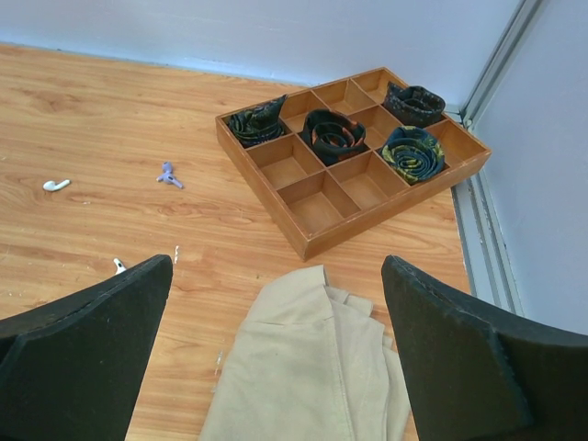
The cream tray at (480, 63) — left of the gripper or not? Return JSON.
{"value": null}

